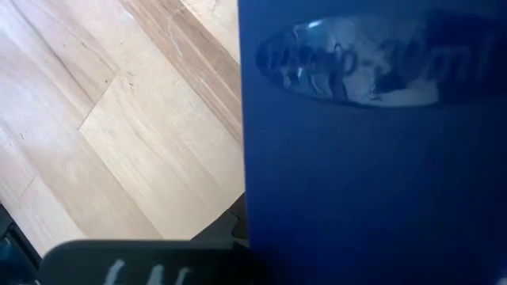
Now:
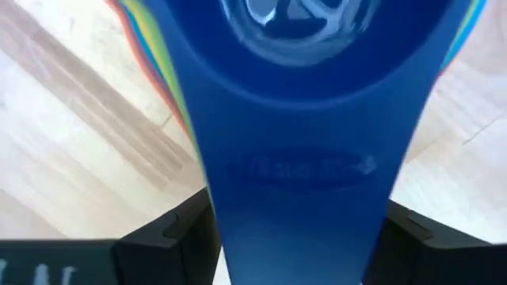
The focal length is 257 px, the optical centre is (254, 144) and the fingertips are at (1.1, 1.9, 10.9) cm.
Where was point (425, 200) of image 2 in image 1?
out of view
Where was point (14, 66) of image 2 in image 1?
[150, 47]
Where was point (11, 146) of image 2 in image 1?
[131, 130]
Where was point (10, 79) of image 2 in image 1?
[144, 61]
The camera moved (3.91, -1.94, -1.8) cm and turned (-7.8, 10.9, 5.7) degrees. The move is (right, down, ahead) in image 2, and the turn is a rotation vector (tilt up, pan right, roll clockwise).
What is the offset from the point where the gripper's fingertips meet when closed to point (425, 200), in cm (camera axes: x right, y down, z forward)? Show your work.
Same point in image 1: out of view, so can't triangulate
Depth by eye ≈ 12.7 cm
Right of the camera = (x − centre x) × depth / focal length = (425 − 254) × 12.7 / 257 = 8.5 cm
Down from the camera = (y − centre y) × depth / focal length = (200 − 144) × 12.7 / 257 = 2.8 cm
Offset = (right, down, depth) − fingertips = (8.5, 2.8, 12.7) − (1.1, 1.9, 10.9) = (7.4, 0.9, 1.8) cm
Between the fingers? no
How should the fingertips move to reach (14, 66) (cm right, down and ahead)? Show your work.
Same point in image 1: (150, 47)
Lens distortion: small
Corrected for the turn = (150, 47) rotated by (7.8, -10.9, -5.7) degrees = (65, 6)
Disparity in y = 6 − 66 = -60 px
Pixels from centre = 6 − 144 = -138 px
Depth = (focal length × move down − pixels from centre × move ahead) / disparity = (257 × (-1.94) − (-138) × (-1.8)) / (-60) = (-498.58 − 248.4) / (-60) = -746.98 / (-60) = 12.4 cm
Right of the camera = (x − centre x) × depth / focal length = (14 − 254) × 12.4 / 257 = -11.6 cm
Down from the camera = (y − centre y) × depth / focal length = (66 − 144) × 12.4 / 257 = -3.8 cm
Offset = (right, down, depth) − fingertips = (-11.6, -3.8, 12.4) − (1.1, 1.9, 10.9) = (-12.7, -5.7, 1.5) cm
Between the fingers? no
